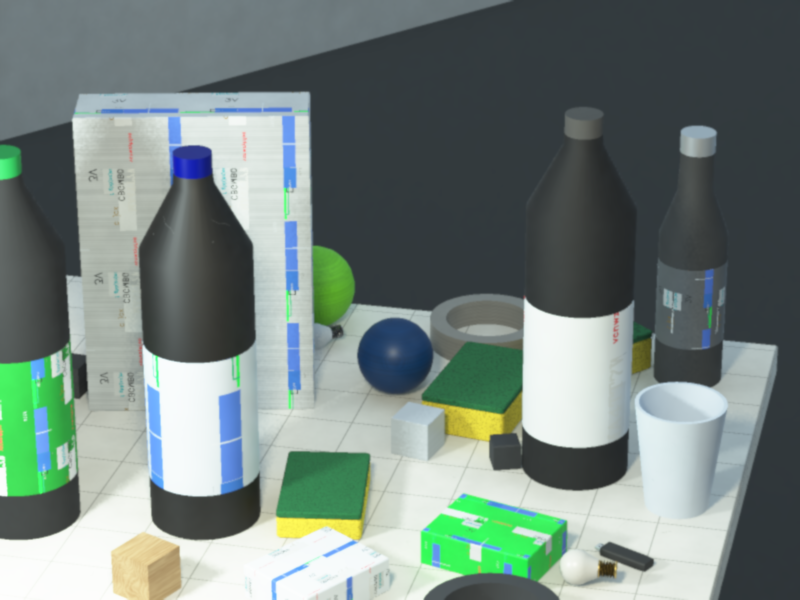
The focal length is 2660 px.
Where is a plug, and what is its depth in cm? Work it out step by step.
Pixel: (625, 556)
Endpoints: (596, 545), (652, 566)
Apparent span = sqrt((652 - 596)**2 + (566 - 545)**2) = 60 px
Actual span ~ 4.8 cm
Distance = focal length * actual span / apparent span = 2660 * 4.8 / 60 = 212.8 cm
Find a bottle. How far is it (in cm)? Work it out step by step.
Pixel: (578, 314)
Endpoints: (574, 490), (584, 107)
Apparent span = sqrt((584 - 574)**2 + (490 - 107)**2) = 383 px
Actual span ~ 31.7 cm
Distance = focal length * actual span / apparent span = 2660 * 31.7 / 383 = 220.2 cm
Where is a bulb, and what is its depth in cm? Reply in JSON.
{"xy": [326, 334], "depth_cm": 240.4}
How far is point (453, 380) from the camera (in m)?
2.276
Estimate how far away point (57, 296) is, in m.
2.036
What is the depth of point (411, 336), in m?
2.298
